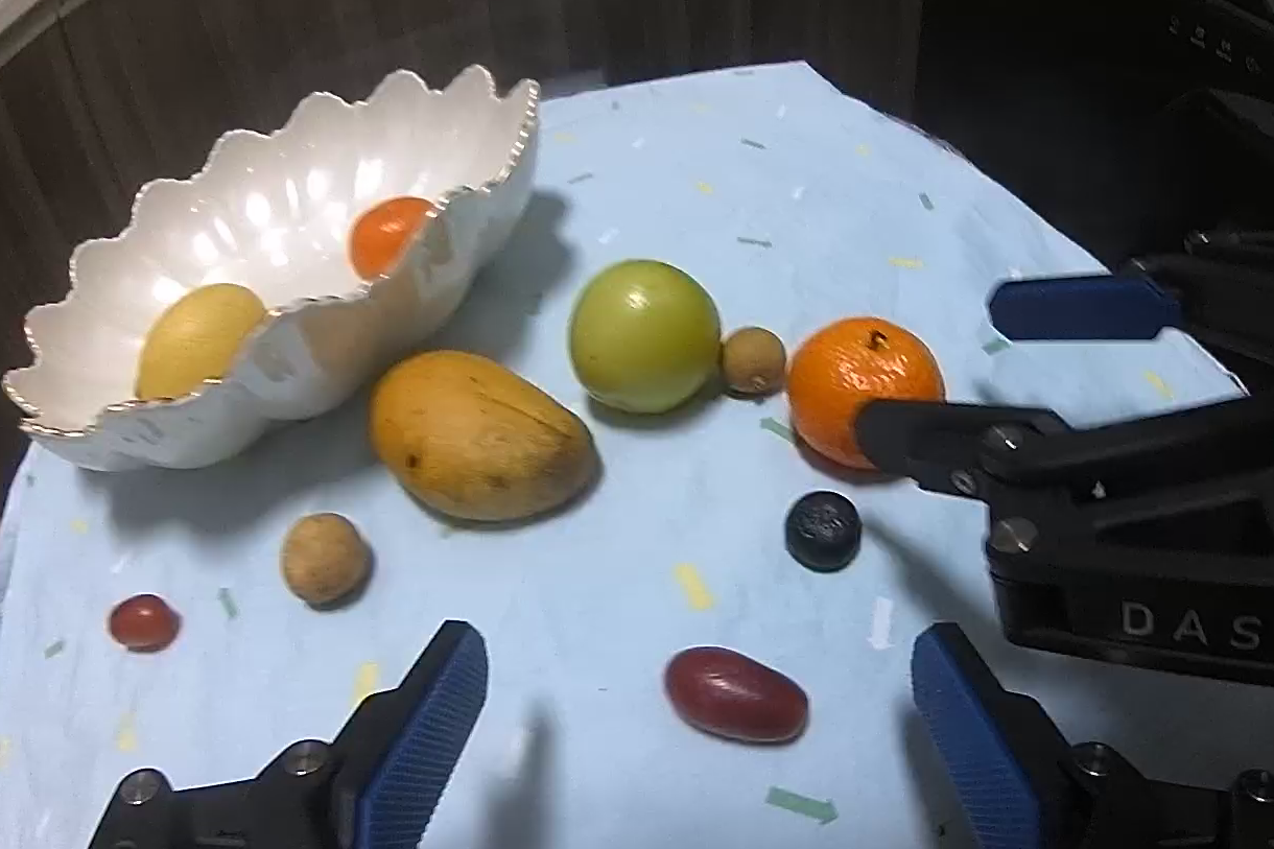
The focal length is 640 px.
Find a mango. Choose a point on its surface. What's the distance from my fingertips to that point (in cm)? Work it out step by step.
Where the fingertips would meet: pixel (696, 627), depth ≈ 13.1 cm
Mango: pixel (476, 439), depth ≈ 16.8 cm
Ahead = object depth − fingertip depth = 16.8 − 13.1 = 3.7 cm
Right of the fingertips ≈ -6.0 cm
Down from the fingertips ≈ -4.1 cm
Total distance = √(ahead² + right² + down²) = √(3.7² + (-6.0)² + (-4.1)²) = 8.2 cm
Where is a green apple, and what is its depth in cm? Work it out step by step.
Position in the image: (643, 334)
Opposite edges: (645, 259), (645, 415)
Apparent span = 415 − 259 = 156 px
Actual span ≈ 4.8 cm
Depth = focal length × actual span ÷ apparent span = 640 × 4.8 ÷ 156 = 19.7 cm
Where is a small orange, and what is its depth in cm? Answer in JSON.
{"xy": [387, 235], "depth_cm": 23.2}
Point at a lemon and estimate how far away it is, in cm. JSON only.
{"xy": [199, 339], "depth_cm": 17.0}
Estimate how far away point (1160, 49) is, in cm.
36.1
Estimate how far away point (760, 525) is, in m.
0.178
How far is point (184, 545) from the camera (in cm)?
17.9
